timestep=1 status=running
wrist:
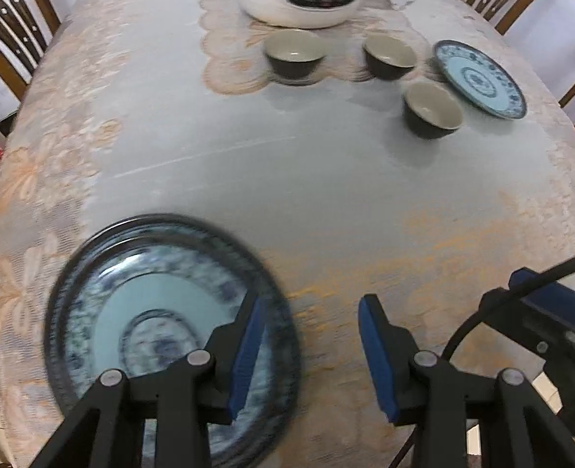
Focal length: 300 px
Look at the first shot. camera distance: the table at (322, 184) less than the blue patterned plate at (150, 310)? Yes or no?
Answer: no
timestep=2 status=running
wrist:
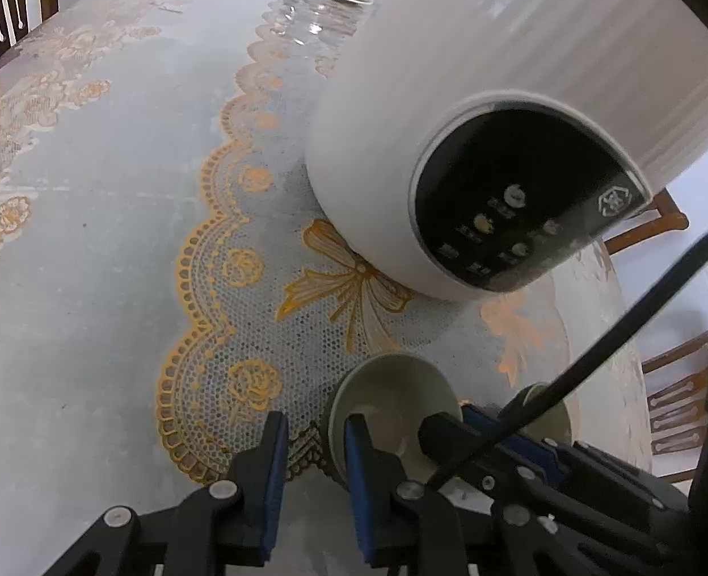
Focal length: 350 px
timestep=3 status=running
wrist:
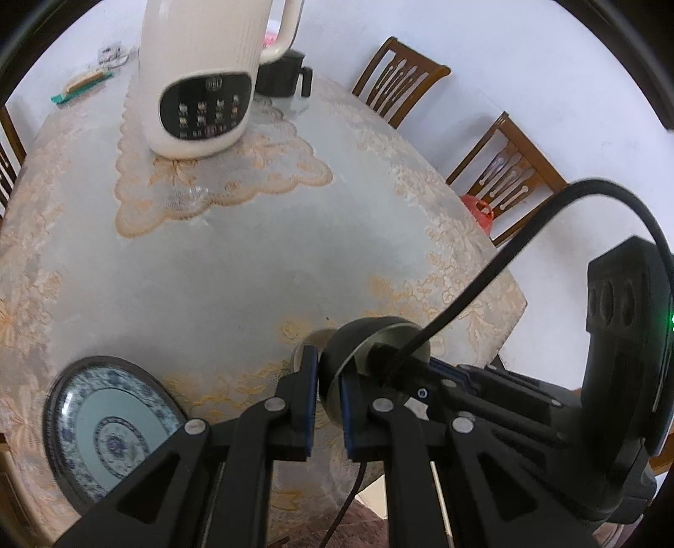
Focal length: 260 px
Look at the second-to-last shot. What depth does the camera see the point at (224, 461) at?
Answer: Approximately 11.3 cm.
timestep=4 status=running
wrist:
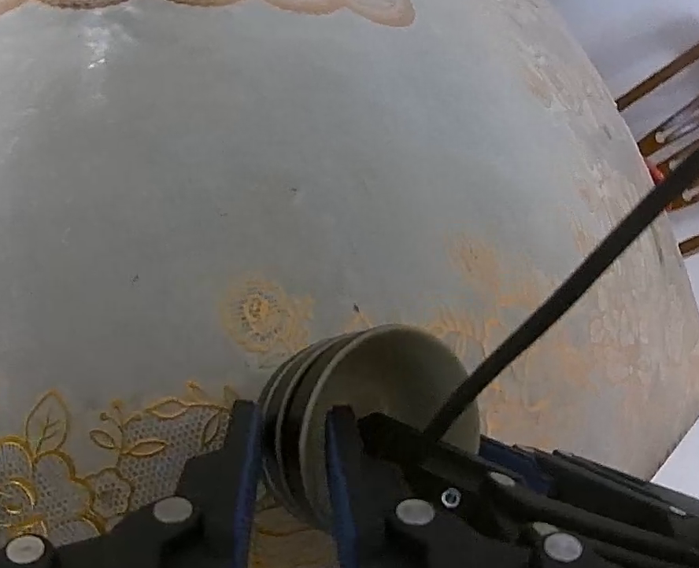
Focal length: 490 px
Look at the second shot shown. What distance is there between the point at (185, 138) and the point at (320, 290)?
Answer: 12.2 cm or so.
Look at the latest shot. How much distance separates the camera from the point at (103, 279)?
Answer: Its depth is about 14.5 cm.
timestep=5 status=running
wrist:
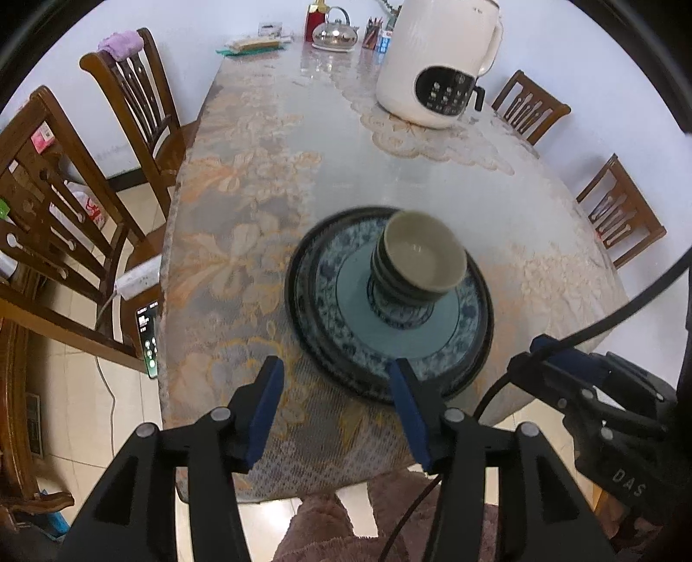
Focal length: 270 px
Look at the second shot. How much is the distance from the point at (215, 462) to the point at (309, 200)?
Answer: I get 14.2 cm.
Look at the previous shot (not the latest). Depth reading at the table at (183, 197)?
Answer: 16.8 cm, roughly.
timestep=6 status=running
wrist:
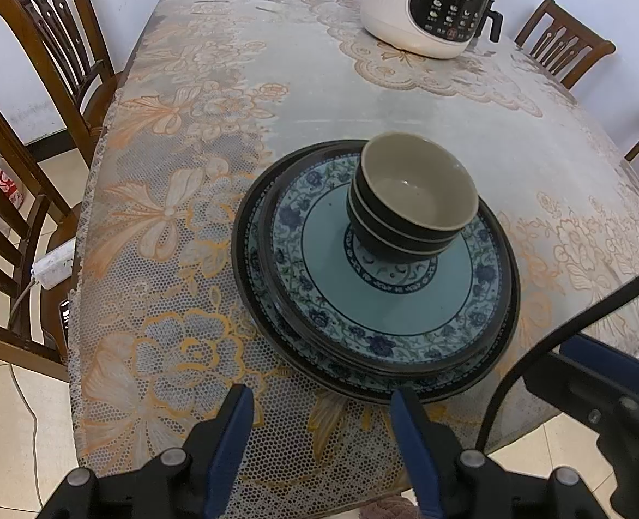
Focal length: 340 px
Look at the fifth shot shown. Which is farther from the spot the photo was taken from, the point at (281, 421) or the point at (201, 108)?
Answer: The point at (201, 108) is further away.
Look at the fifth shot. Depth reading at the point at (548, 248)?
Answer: Approximately 29.4 cm.
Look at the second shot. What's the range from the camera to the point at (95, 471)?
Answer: It's 8.7 cm away.
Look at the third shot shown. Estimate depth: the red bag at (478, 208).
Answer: It's roughly 70.3 cm from the lens.
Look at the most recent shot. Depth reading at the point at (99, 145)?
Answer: Roughly 22.8 cm.
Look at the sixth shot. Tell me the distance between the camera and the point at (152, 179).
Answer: I'd estimate 21.2 cm.
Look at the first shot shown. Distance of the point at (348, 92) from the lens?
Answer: Close to 26.0 cm.
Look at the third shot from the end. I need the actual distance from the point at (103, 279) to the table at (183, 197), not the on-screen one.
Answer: Best guess: 4.3 cm.
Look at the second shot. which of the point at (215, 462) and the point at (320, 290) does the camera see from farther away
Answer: I think the point at (320, 290).
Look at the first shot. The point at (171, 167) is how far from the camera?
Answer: Estimated at 21.8 cm.
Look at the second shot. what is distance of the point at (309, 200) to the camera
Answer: 19.1 cm from the camera.
